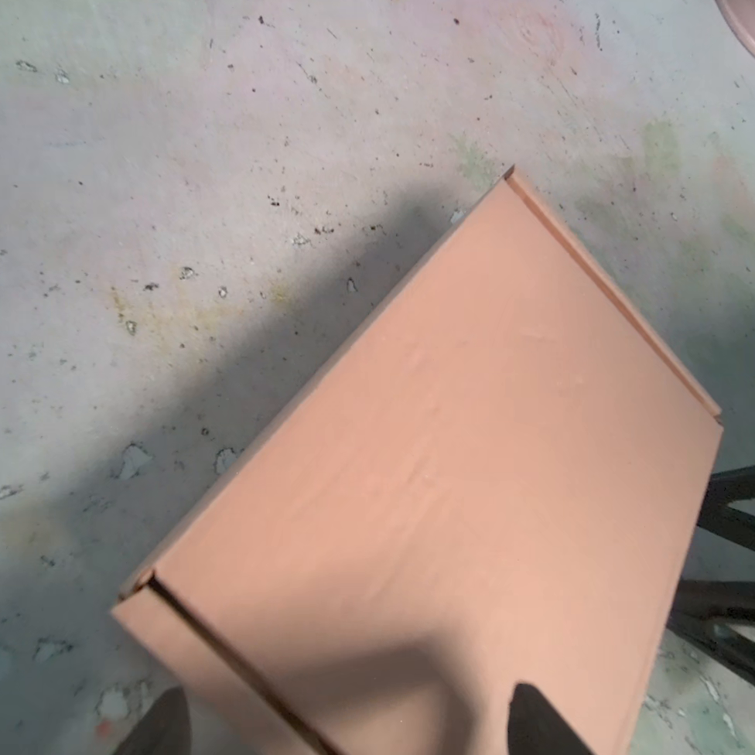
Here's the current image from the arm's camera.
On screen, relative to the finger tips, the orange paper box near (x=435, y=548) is higher.
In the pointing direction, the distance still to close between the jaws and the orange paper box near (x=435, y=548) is 0.026 metres.
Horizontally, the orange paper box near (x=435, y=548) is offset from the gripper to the right.
